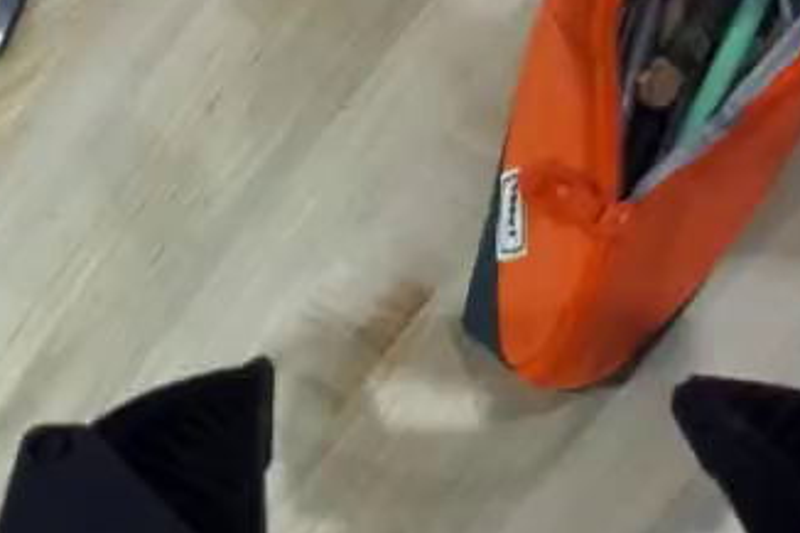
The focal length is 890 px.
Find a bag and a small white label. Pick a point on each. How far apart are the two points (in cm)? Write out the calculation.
Bag: pixel (595, 256), depth ≈ 32.0 cm
Small white label: pixel (514, 212), depth ≈ 36.7 cm
Gap across the image ≈ 2.8 cm
Depth gap = 36.7 - 32.0 = 4.7 cm
Distance = √(gap across the image² + depth gap²) = √(2.8² + 4.7²) = 5.5 cm
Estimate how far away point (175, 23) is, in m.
0.460
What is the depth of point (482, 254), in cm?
40.9
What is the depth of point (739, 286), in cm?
39.3
